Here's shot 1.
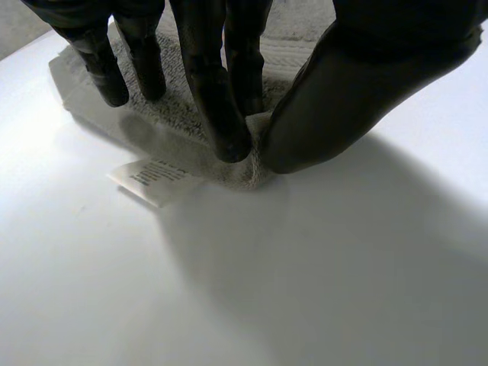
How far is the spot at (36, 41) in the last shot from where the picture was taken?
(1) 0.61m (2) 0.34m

(1) 0.61m

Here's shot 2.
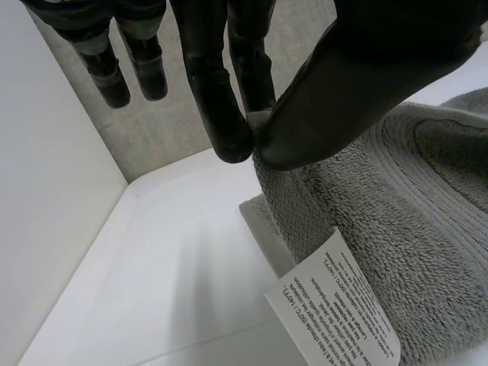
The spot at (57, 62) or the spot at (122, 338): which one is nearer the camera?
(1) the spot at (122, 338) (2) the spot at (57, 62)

(1) the spot at (122, 338)

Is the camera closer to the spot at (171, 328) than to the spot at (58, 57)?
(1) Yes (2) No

(1) Yes

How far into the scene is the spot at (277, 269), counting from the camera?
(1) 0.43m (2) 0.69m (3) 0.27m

(3) 0.27m

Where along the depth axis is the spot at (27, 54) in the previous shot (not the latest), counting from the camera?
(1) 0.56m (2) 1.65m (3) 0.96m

(1) 0.56m

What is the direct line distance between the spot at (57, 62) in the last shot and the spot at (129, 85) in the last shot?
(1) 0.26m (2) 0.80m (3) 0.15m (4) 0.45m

(3) 0.15m

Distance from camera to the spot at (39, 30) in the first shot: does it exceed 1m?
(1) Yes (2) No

(2) No

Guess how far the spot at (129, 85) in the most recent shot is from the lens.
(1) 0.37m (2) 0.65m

(2) 0.65m

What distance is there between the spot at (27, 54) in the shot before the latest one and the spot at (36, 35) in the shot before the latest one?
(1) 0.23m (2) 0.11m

(2) 0.11m

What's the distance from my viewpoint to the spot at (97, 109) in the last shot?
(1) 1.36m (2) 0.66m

(2) 0.66m

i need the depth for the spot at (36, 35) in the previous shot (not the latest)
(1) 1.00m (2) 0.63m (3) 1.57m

(2) 0.63m

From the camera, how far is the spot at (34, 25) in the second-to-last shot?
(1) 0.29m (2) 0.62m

(2) 0.62m

